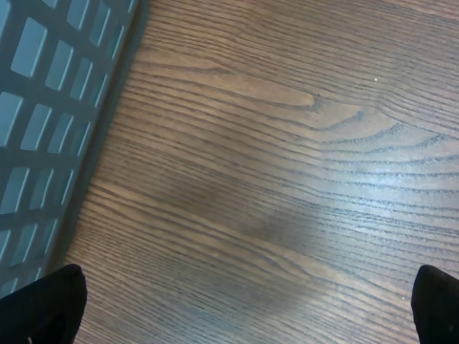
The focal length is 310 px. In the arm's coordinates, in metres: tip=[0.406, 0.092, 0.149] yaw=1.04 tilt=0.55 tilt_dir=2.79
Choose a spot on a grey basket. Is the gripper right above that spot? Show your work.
Grey basket: pixel (35, 55)
Spot straight below the gripper: (264, 230)
Error right in the picture ≈ -0.107 m
Error up in the picture ≈ 0.094 m
Picture right, in the arm's axes = (cos(yaw), sin(yaw)) = (cos(1.04), sin(1.04)) = (0.506, 0.862)
Picture up, in the arm's axes = (-sin(yaw), cos(yaw)) = (-0.862, 0.506)
Move = error right × picture right + error up × picture up = -0.107 × (0.506, 0.862) + 0.094 × (-0.862, 0.506) = (-0.135, -0.045) m
New position = tip + move = (0.406, 0.092) + (-0.135, -0.045) = (0.271, 0.047) m
Length of the move = √((-0.135)² + (-0.045)²) = 0.142 m
Lined up (within 0.02 m)? 0.142 ≥ 0.02, so no
